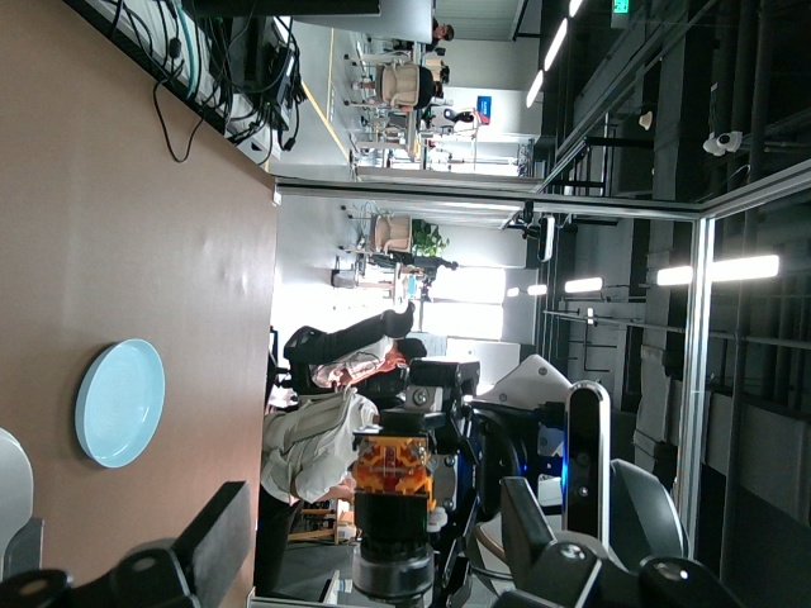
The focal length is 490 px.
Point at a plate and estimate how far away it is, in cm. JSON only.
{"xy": [119, 404], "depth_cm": 69.8}
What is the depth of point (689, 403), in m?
1.237
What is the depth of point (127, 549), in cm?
75.8
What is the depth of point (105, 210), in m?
0.658
